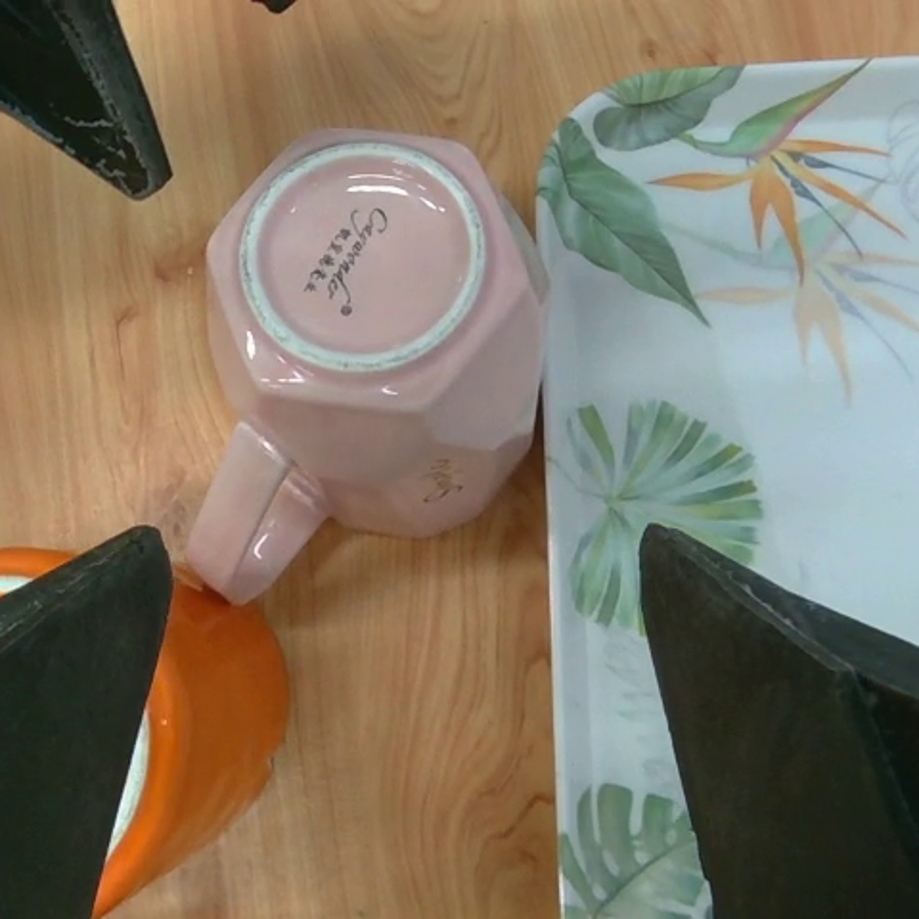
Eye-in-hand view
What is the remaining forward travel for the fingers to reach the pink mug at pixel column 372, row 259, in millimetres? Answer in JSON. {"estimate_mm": 48}
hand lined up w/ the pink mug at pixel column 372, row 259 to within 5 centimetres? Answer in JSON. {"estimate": true}
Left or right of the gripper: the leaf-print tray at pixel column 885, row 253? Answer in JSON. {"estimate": "right"}
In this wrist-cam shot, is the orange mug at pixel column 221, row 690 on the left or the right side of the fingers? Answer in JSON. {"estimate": "left"}
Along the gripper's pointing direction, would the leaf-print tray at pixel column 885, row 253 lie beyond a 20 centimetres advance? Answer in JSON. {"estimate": false}
